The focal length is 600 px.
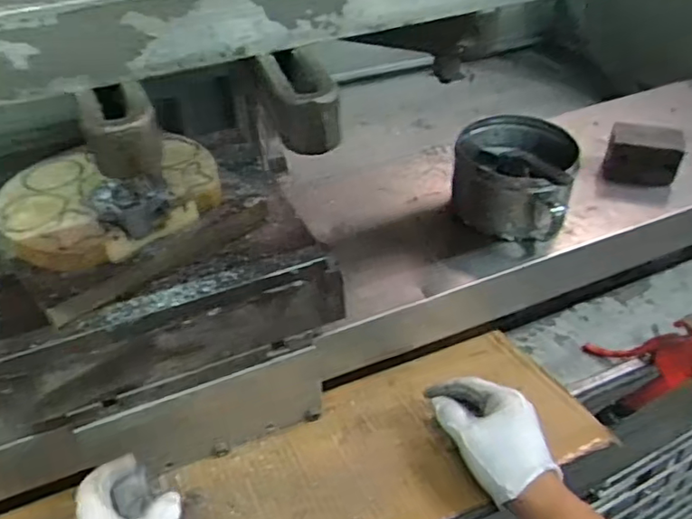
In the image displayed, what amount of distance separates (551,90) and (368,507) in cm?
90.4

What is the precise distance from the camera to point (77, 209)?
48.6 centimetres

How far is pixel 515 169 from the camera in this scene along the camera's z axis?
703 millimetres

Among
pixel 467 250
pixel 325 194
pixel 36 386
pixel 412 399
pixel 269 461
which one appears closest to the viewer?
pixel 36 386

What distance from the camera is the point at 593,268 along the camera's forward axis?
77.1 cm

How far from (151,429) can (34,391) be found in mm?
143

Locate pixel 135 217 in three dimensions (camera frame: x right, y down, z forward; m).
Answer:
(-0.162, -0.032, 0.462)

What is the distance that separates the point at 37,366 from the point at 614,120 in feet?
2.38

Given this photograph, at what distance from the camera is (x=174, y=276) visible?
48.2cm

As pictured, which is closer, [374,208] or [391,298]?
[391,298]

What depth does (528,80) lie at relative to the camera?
1.20 metres

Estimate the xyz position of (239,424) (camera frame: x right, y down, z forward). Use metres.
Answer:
(-0.107, 0.165, 0.601)

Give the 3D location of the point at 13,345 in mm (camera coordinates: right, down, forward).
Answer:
(-237, 61, 428)

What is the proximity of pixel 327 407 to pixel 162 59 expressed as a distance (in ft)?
1.39

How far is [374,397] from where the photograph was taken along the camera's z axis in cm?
63.7

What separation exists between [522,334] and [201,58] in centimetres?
56.9

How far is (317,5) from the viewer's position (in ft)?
1.02

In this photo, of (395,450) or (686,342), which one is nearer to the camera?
(395,450)

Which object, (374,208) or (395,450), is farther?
(374,208)

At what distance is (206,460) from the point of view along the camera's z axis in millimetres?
575

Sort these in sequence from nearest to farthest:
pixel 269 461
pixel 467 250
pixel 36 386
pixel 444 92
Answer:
1. pixel 36 386
2. pixel 269 461
3. pixel 467 250
4. pixel 444 92

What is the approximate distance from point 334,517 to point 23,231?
34.5 centimetres

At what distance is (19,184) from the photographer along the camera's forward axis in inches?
20.41
